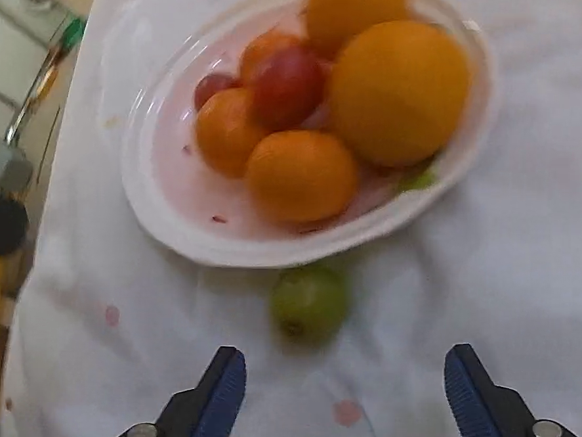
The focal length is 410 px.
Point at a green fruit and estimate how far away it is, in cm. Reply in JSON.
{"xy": [308, 303], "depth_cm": 14.4}
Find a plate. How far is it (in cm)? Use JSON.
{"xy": [153, 202], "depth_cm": 17.8}
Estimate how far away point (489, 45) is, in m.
0.16
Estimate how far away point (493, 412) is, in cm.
8.2
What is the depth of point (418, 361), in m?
0.14
